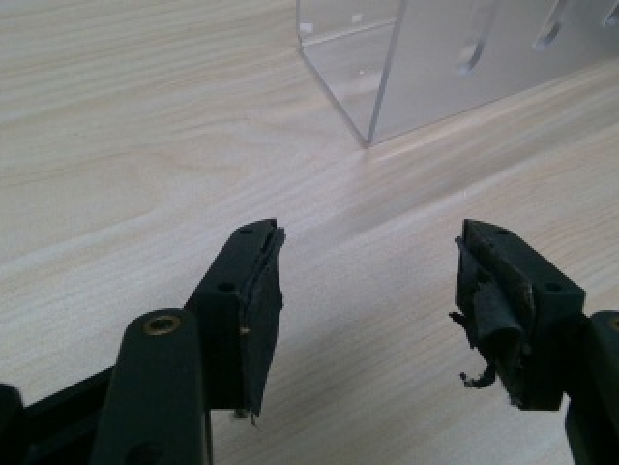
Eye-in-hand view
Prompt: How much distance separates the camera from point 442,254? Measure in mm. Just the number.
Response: 151

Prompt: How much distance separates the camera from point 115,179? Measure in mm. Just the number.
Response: 159

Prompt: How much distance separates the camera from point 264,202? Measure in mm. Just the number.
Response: 158

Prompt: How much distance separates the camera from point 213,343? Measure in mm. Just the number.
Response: 74

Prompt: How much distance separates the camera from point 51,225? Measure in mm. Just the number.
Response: 149

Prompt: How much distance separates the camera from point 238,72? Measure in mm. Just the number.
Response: 190

